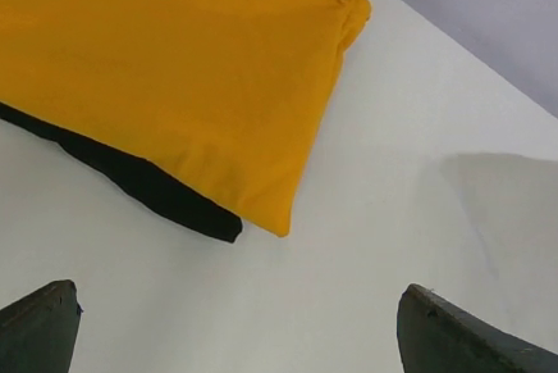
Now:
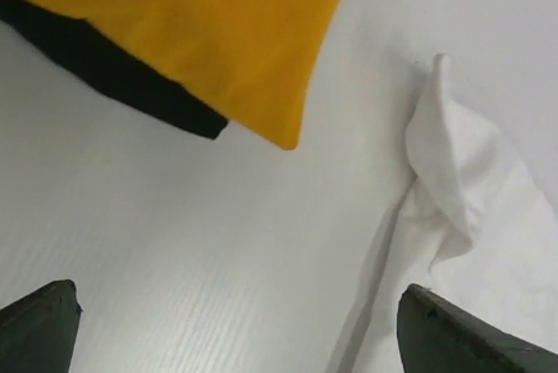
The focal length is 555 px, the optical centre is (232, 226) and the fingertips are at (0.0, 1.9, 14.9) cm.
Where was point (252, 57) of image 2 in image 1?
[256, 176]
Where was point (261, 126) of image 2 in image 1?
[263, 221]
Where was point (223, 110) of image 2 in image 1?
[238, 212]
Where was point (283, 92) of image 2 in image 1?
[278, 195]
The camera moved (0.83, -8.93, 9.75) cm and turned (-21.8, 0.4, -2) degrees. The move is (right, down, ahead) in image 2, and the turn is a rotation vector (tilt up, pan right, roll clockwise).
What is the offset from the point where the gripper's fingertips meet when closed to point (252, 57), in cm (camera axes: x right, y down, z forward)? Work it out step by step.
Same point in image 1: (256, 176)
Lens distortion: small
Without the rotation = (256, 176) rotated by (21.8, -0.4, 2) degrees = (261, -55)
Shift in y = -55 - 57 = -112 px
Pixels from centre = -55 - 226 = -281 px
Depth = (focal length * move down - pixels from centre * move ahead) / shift = (555 * (-8.93) - (-281) * 9.75) / (-112) = (-4956.15 - (-2739.75)) / (-112) = -2216.4 / (-112) = 19.8 cm
Right of the camera = (x - centre x) * depth / focal length = (252 - 232) * 19.8 / 555 = 0.7 cm
Down from the camera = (y - centre y) * depth / focal length = (57 - 226) * 19.8 / 555 = -6.0 cm
Offset = (right, down, depth) - fingertips = (0.7, -6.0, 19.8) - (0.0, 1.9, 14.9) = (0.7, -7.9, 4.9) cm
Would closing now pinch that exact spot? no
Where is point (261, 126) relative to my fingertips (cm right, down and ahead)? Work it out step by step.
Same point in image 1: (263, 221)
Lens distortion: small
Without the rotation = (263, 221) rotated by (21.8, -0.4, 2) degrees = (266, -1)
Shift in y = -1 - 126 = -127 px
Pixels from centre = -1 - 226 = -227 px
Depth = (focal length * move down - pixels from centre * move ahead) / shift = (555 * (-8.93) - (-227) * 9.75) / (-127) = (-4956.15 - (-2213.25)) / (-127) = -2742.9 / (-127) = 21.6 cm
Right of the camera = (x - centre x) * depth / focal length = (261 - 232) * 21.6 / 555 = 1.1 cm
Down from the camera = (y - centre y) * depth / focal length = (126 - 226) * 21.6 / 555 = -3.9 cm
Offset = (right, down, depth) - fingertips = (1.1, -3.9, 21.6) - (0.0, 1.9, 14.9) = (1.1, -5.8, 6.7) cm
Would closing now pinch that exact spot? no
